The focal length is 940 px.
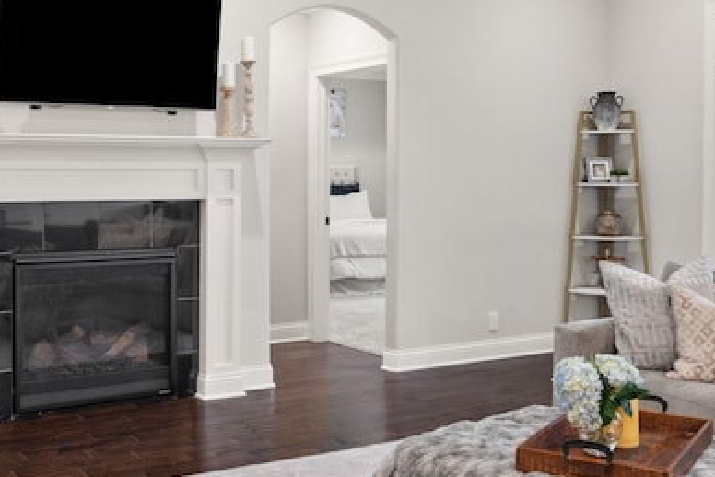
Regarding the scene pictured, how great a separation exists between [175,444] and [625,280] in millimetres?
2220

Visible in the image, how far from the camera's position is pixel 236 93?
216 inches

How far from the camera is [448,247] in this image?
6.47 metres

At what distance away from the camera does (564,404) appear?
296 cm

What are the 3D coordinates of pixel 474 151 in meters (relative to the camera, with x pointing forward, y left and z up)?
(6.55, -0.81, 0.60)

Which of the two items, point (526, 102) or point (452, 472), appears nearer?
point (452, 472)

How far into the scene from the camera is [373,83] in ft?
37.9

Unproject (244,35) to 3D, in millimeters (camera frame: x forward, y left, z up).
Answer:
(5434, 665, 1192)

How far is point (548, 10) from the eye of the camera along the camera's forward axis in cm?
680

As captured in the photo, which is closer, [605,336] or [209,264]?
[605,336]

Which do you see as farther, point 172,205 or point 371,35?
point 371,35

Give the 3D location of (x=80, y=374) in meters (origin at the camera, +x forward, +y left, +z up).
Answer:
(5.08, 1.51, -0.74)

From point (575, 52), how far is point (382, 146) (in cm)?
487

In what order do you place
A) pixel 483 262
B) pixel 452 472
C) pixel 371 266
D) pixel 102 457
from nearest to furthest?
pixel 452 472 → pixel 102 457 → pixel 483 262 → pixel 371 266

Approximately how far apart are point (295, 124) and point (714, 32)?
3.00 m

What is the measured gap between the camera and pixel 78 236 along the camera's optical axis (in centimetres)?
499

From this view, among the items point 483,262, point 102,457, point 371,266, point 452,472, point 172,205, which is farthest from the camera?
point 371,266

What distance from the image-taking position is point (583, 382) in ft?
9.51

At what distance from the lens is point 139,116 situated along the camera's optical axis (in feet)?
16.8

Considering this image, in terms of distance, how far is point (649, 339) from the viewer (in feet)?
14.1

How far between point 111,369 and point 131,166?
1.13m

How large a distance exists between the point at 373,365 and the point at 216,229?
164 centimetres

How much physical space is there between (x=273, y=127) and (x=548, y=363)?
2.62m
